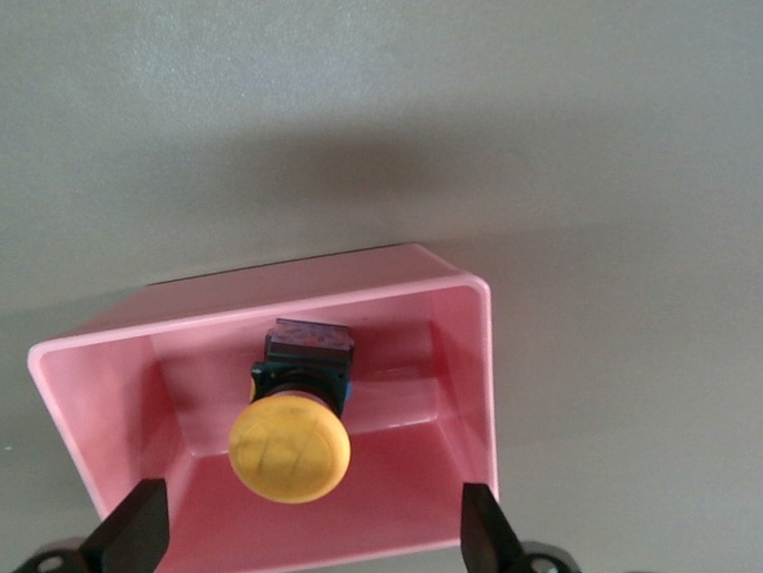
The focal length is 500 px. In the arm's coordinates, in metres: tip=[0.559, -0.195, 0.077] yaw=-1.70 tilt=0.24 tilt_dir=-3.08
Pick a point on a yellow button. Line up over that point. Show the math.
Yellow button: pixel (287, 439)
Going straight down, the gripper lands at: (319, 494)
Offset right in the picture: about -0.009 m
Offset up in the picture: about 0.022 m
Picture right, in the arm's axes = (cos(yaw), sin(yaw)) = (cos(-1.70), sin(-1.70)) = (-0.129, -0.992)
Picture up, in the arm's axes = (-sin(yaw), cos(yaw)) = (0.992, -0.129)
Move = offset right * picture right + offset up * picture up = -0.009 * (-0.129, -0.992) + 0.022 * (0.992, -0.129) = (0.023, 0.006) m
Target = tip + move = (0.559, -0.195) + (0.023, 0.006) = (0.582, -0.189) m
Length of the move = sqrt(0.023^2 + 0.006^2) = 0.024 m
Lined up before moving (within 0.02 m)? 0.024 >= 0.02, so no
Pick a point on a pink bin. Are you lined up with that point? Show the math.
Pink bin: pixel (144, 387)
Going straight down, the gripper lands at: (319, 494)
Offset right in the picture: about -0.075 m
Offset up in the picture: about 0.009 m
Picture right, in the arm's axes = (cos(yaw), sin(yaw)) = (cos(-1.70), sin(-1.70)) = (-0.129, -0.992)
Picture up, in the arm's axes = (-sin(yaw), cos(yaw)) = (0.992, -0.129)
Move = offset right * picture right + offset up * picture up = -0.075 * (-0.129, -0.992) + 0.009 * (0.992, -0.129) = (0.019, 0.073) m
Target = tip + move = (0.559, -0.195) + (0.019, 0.073) = (0.578, -0.122) m
Length of the move = sqrt(0.019^2 + 0.073^2) = 0.075 m
Lined up (within 0.02 m)? 0.075 >= 0.02, so no
